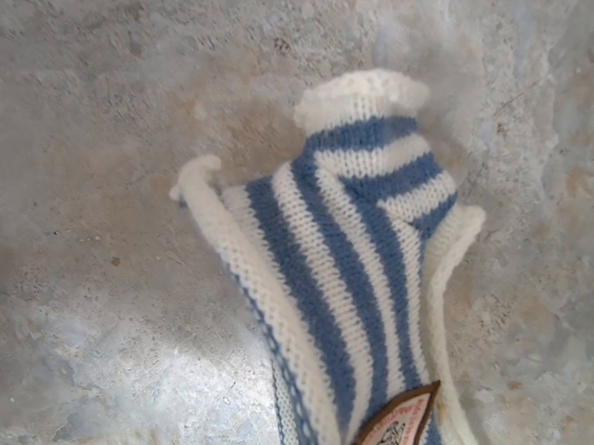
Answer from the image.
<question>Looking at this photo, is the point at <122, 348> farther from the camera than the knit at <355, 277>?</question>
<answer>Yes.</answer>
